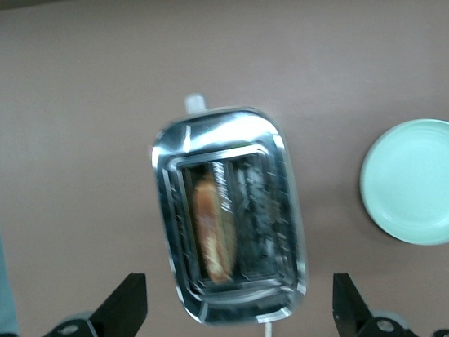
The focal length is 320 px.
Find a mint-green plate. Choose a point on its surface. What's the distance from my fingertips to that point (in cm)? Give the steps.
Where the fingertips would meet: pixel (240, 279), depth ≈ 16.4 cm
Mint-green plate: pixel (427, 181), depth ≈ 50.9 cm
Ahead = object depth - fingertip depth = 50.9 - 16.4 = 34.5 cm
Right of the fingertips ≈ 28.0 cm
Down from the fingertips ≈ -2.8 cm
Total distance = sqrt(ahead^2 + right^2 + down^2) = sqrt(34.5^2 + 28.0^2 + (-2.8)^2) = 44.5 cm
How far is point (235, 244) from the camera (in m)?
0.358
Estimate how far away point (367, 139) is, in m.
0.517
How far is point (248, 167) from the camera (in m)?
0.353
